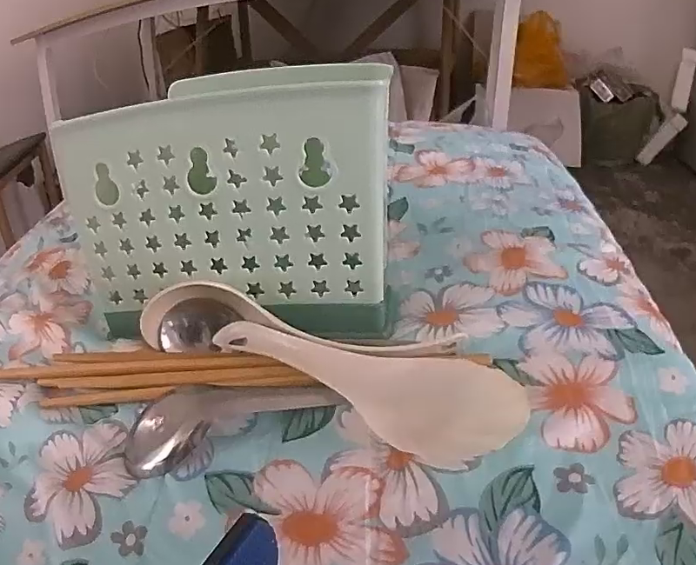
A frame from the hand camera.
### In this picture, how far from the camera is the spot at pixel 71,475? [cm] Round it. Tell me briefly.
The spot at pixel 71,475 appears at a camera distance of 22 cm.

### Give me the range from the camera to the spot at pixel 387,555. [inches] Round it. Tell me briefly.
The spot at pixel 387,555 is at a depth of 7 in.

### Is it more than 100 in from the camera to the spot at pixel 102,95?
Nope

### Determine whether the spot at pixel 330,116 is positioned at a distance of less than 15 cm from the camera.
Nope

